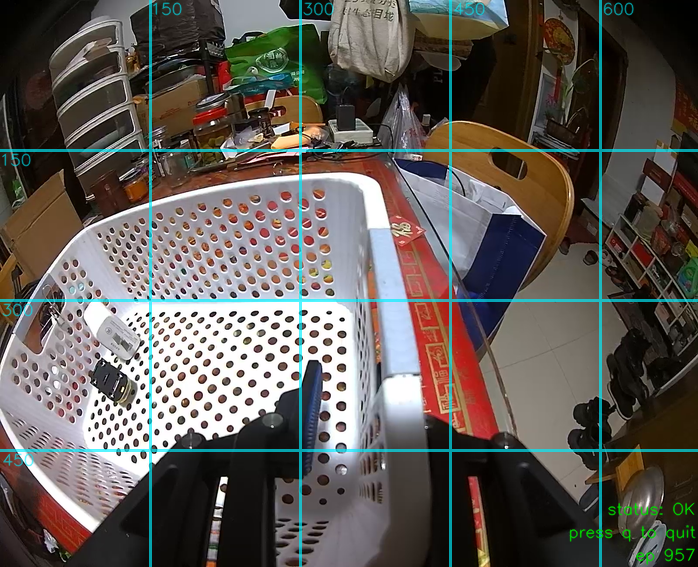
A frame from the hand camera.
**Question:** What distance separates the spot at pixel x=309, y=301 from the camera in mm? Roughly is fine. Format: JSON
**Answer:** {"value_mm": 245}

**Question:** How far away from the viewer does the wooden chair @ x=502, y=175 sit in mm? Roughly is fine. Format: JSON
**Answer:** {"value_mm": 458}

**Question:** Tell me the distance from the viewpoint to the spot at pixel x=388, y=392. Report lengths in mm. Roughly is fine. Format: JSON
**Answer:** {"value_mm": 74}

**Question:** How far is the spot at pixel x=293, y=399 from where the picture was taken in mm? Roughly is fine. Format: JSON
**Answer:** {"value_mm": 101}

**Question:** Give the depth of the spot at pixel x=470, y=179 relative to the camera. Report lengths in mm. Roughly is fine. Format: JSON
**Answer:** {"value_mm": 511}

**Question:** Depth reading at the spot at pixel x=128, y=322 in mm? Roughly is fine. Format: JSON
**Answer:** {"value_mm": 241}

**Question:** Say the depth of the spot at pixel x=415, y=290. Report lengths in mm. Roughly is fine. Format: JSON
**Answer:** {"value_mm": 274}

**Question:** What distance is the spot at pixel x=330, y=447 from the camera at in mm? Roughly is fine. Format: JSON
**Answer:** {"value_mm": 167}

